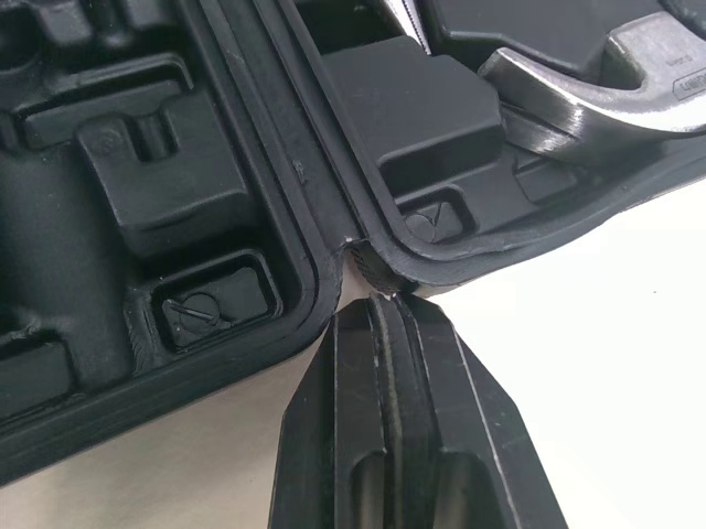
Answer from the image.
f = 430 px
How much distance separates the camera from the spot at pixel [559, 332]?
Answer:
0.115 meters
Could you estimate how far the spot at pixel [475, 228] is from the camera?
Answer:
0.109 meters
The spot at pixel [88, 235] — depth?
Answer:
0.096 meters
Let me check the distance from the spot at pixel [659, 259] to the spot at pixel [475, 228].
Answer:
0.062 meters
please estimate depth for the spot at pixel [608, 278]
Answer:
0.122 meters
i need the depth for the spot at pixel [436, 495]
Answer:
0.060 meters
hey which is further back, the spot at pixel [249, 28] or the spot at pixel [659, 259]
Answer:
The spot at pixel [659, 259]
